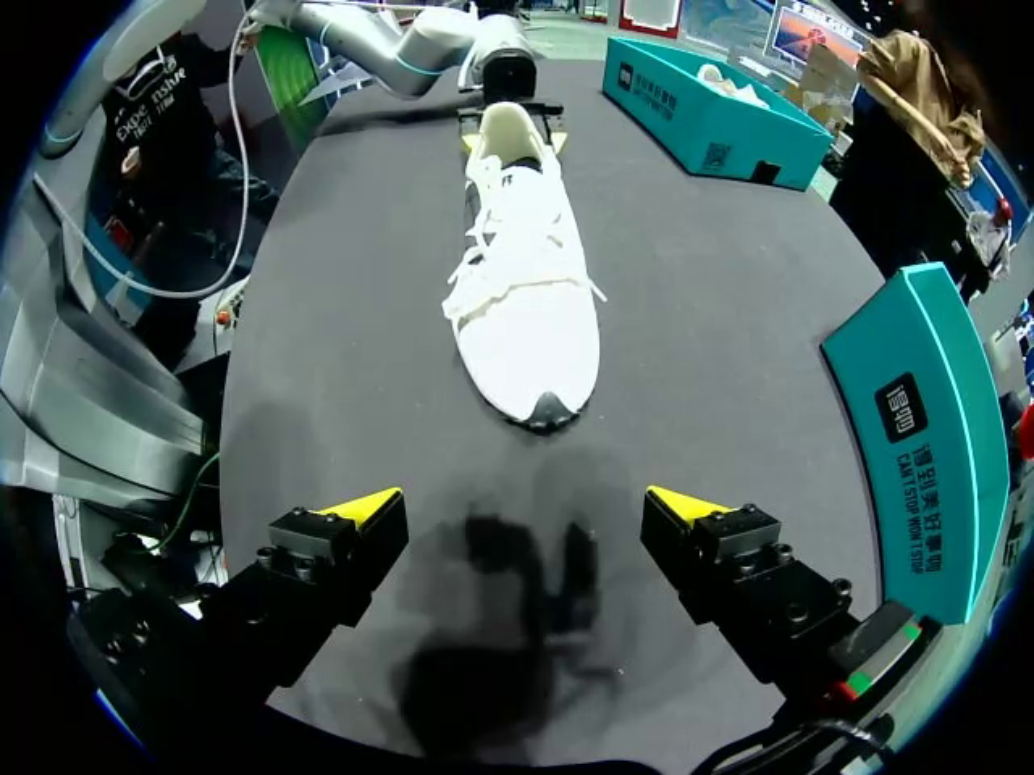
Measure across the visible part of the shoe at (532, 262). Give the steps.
True span ≈ 9.8 cm
Opposite edges: (451, 290), (583, 246)
Apparent span = √((583 − 451)² + (290 − 246)²) = 139 px
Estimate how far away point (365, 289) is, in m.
0.303
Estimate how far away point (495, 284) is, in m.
0.213
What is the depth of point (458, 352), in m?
0.271
